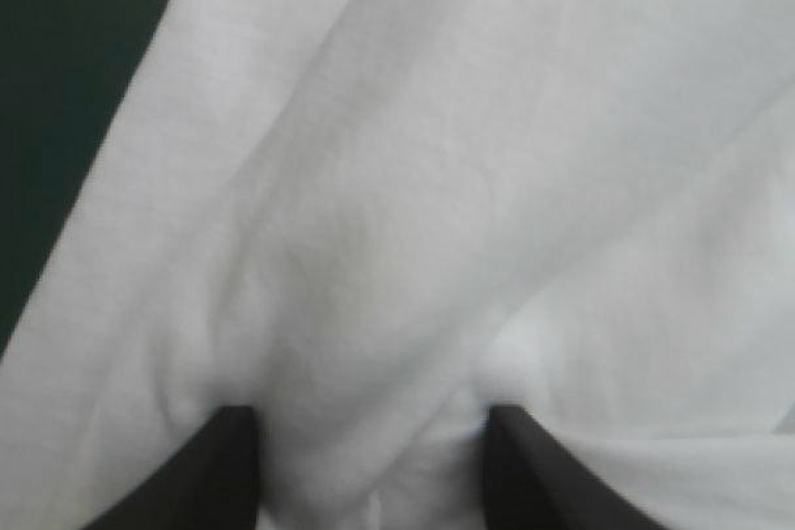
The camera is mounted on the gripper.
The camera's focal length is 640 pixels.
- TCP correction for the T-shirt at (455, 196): 1 inch to the right / 2 inches up.
